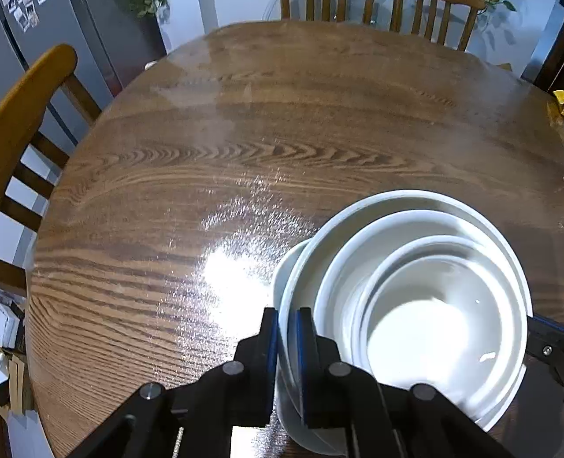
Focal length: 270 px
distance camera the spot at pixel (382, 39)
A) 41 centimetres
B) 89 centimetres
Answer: A)
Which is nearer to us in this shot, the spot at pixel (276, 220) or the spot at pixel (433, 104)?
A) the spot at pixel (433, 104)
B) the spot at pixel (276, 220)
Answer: B)
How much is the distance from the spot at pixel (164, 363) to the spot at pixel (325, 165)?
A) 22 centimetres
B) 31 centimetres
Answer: A)
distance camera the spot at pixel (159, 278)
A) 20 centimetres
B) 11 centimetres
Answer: A)
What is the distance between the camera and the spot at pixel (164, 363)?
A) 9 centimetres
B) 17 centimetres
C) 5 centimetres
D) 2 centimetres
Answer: B)
